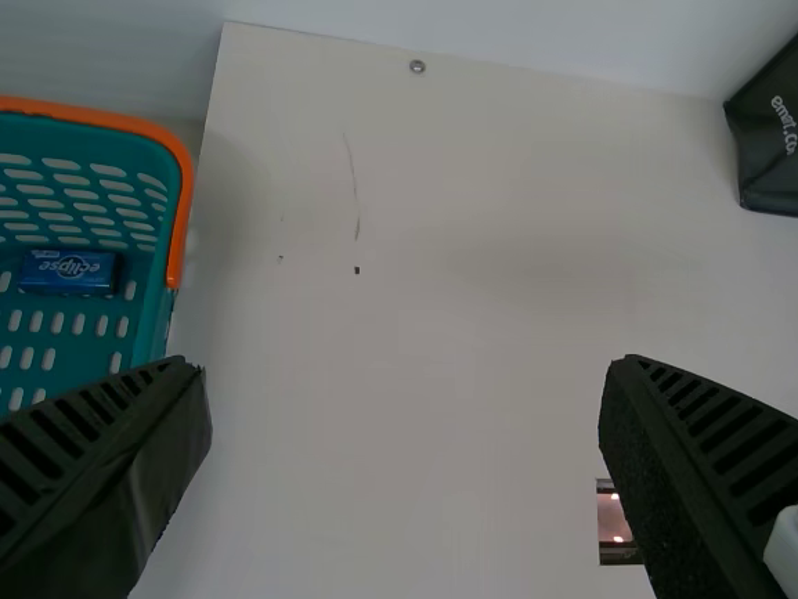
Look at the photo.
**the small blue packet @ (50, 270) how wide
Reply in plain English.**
Looks like 4.2 centimetres.

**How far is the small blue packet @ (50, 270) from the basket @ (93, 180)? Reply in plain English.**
That's roughly 13.0 centimetres.

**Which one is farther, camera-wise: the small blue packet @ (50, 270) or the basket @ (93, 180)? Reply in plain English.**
That's the small blue packet.

